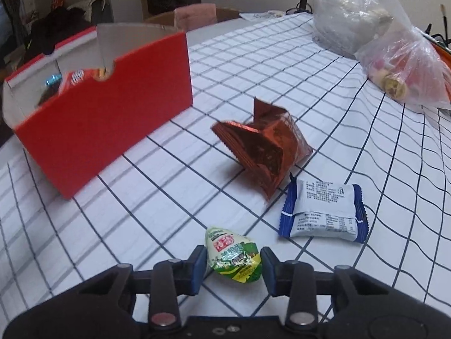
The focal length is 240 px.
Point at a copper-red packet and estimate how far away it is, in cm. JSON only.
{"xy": [264, 145], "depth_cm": 18.8}
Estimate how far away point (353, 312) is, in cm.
5.5
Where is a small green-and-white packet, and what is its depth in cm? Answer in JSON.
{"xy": [236, 256], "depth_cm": 13.5}
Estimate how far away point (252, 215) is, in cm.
20.8
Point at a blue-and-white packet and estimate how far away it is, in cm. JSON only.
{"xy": [324, 213], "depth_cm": 18.9}
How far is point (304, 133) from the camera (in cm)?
27.4
